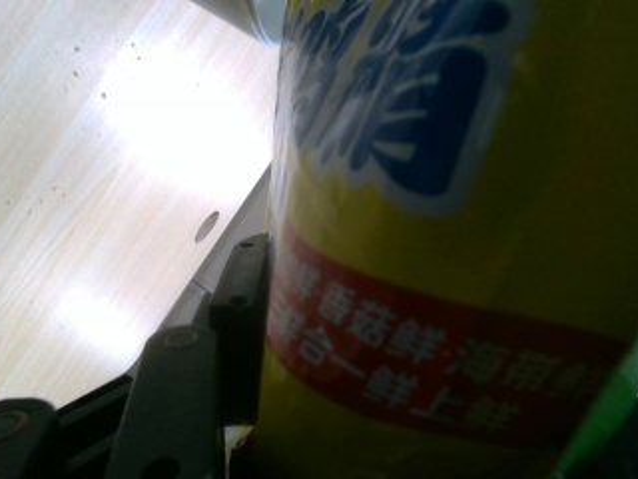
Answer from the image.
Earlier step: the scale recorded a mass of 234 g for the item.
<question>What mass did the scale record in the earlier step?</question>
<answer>The scale recorded a mass of 234 g.</answer>
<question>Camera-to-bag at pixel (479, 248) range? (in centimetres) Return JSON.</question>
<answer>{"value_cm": 4.9}</answer>
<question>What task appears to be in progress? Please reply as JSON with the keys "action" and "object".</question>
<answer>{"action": "grasping or handling", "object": "yellow package"}</answer>
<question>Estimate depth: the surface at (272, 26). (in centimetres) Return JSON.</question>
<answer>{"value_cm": 12.6}</answer>
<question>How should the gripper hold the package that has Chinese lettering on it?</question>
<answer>It should be held firmly but without excessive squeezing, so that the packaging is not damaged.</answer>
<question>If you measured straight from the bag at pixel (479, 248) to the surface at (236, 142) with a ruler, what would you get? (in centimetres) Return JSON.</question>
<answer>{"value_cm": 37.6}</answer>
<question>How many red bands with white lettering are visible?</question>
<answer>One red band</answer>
